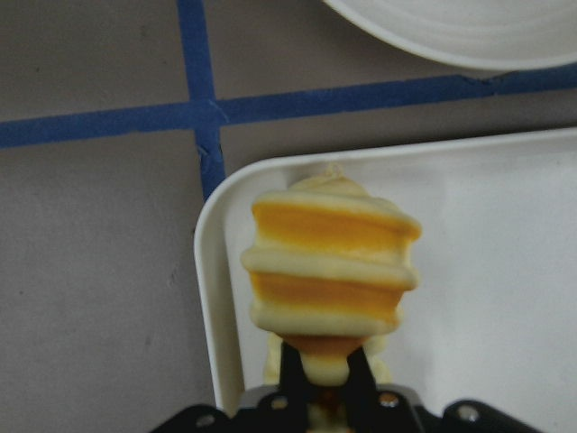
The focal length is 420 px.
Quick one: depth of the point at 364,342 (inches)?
approximately 5.5 in
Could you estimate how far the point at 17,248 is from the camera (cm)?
approximately 17.0 cm
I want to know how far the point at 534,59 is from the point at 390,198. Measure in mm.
approximately 68 mm
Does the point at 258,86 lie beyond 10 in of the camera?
no
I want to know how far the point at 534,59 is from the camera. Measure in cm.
approximately 13.8 cm
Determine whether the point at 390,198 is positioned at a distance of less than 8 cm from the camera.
no
